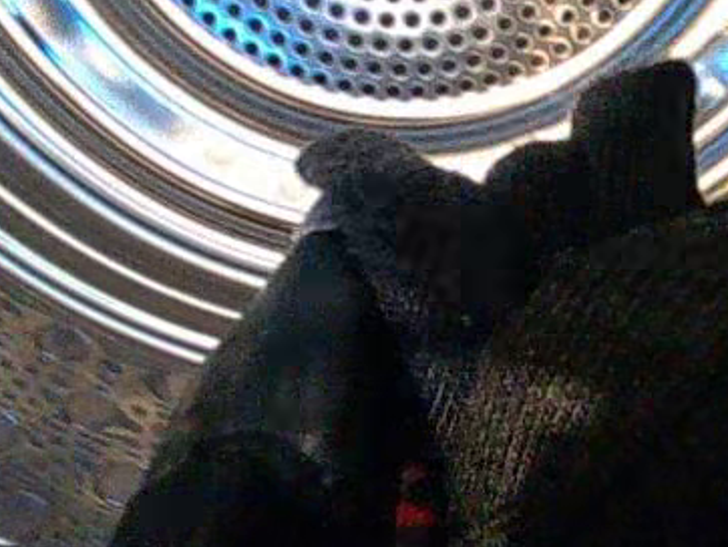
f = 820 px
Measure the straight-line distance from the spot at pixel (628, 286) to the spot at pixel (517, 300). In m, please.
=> 0.009 m.
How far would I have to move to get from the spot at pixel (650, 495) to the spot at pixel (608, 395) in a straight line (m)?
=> 0.009 m.
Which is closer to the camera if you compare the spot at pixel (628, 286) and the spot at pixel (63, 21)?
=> The spot at pixel (628, 286).
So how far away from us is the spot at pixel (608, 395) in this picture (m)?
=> 0.064 m.
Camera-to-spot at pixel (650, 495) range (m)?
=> 0.065 m.
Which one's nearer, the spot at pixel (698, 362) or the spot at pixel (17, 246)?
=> The spot at pixel (698, 362).
